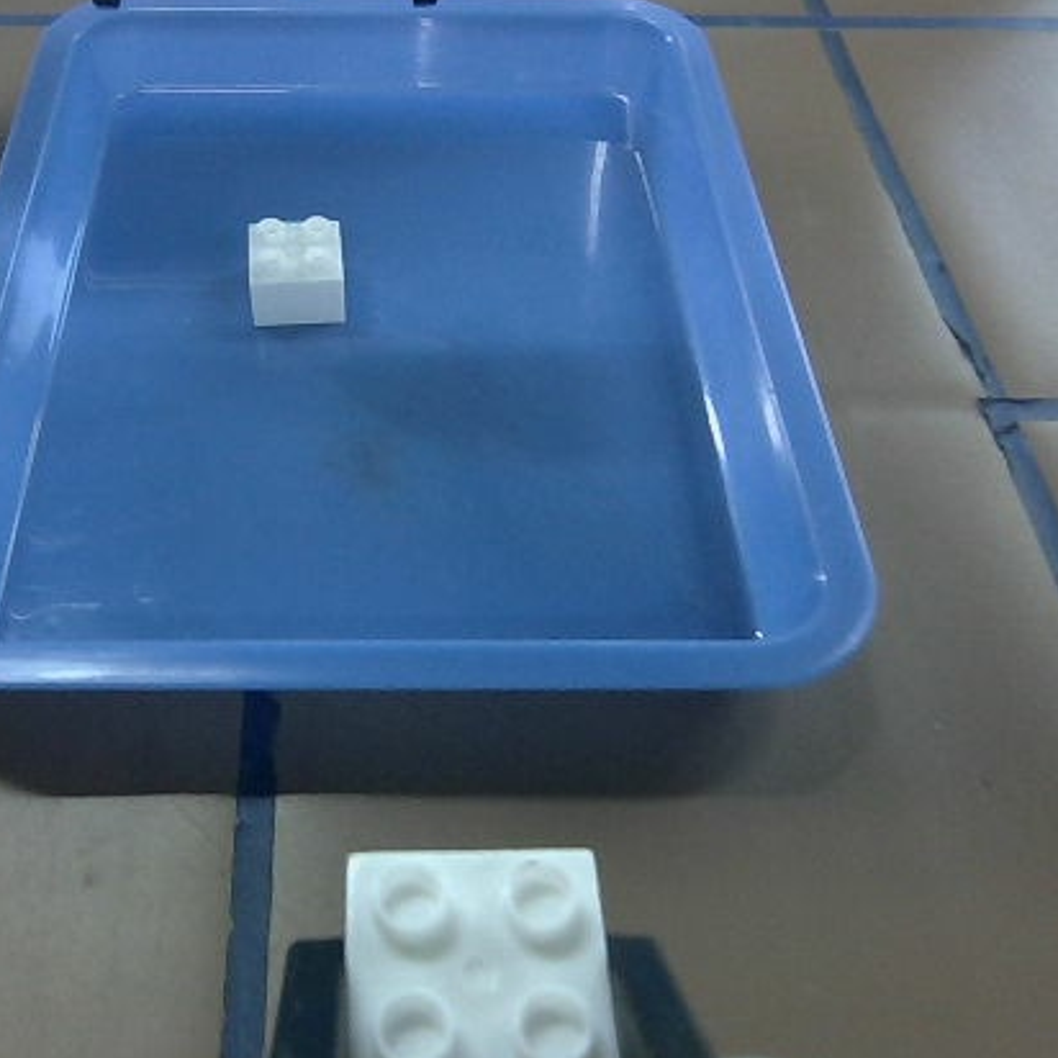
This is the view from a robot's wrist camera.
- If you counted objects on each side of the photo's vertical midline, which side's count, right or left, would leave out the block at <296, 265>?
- right
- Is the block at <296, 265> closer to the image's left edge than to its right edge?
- yes
